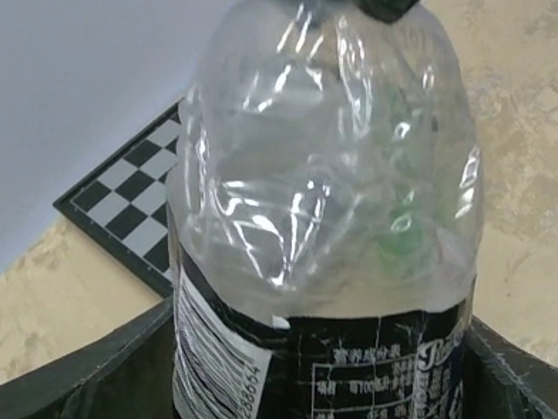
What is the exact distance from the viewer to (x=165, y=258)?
511 mm

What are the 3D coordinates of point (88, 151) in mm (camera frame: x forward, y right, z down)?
(684, -222, -68)

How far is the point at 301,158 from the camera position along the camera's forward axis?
0.079 m

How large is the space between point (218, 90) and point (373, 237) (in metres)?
0.031

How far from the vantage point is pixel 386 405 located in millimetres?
83

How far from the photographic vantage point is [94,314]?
1.719 feet

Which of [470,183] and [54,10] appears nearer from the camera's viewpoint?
[470,183]

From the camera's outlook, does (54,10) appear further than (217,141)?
Yes

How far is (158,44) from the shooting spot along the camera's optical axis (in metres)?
0.723

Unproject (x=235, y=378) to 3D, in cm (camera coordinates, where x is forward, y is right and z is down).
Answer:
(8.5, -0.7, 2.6)

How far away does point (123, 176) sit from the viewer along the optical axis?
612 millimetres

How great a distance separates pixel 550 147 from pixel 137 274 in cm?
38.9

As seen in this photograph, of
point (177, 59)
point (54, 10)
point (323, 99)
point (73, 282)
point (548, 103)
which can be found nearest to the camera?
point (323, 99)

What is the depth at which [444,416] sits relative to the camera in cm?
9.0

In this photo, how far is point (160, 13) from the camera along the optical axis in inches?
28.02

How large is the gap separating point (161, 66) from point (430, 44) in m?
0.693

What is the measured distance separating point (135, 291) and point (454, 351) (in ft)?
1.530

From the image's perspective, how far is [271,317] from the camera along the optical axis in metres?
0.080

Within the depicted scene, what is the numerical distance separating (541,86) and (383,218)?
1.754 feet

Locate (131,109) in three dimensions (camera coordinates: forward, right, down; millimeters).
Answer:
(715, -181, -124)

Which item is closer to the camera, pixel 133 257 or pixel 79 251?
pixel 133 257

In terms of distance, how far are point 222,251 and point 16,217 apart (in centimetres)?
61.8

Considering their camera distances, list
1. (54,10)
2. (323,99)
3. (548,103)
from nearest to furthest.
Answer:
1. (323,99)
2. (548,103)
3. (54,10)
